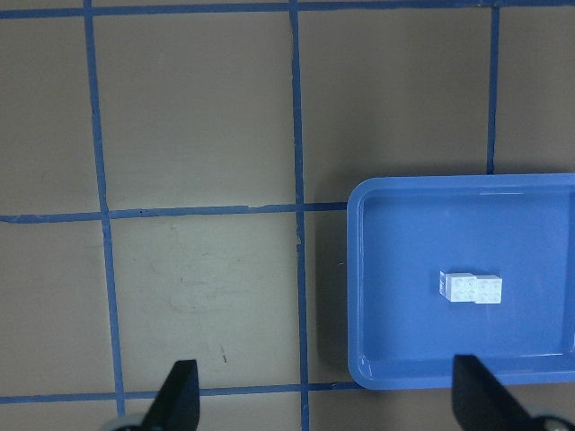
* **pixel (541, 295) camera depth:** 0.543 m
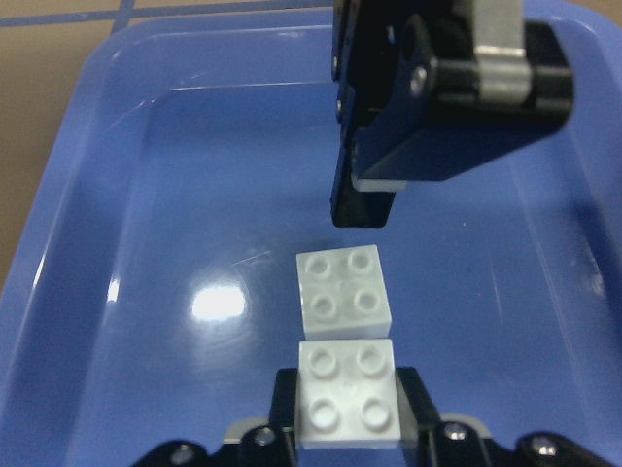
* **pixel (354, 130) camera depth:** 0.133 m
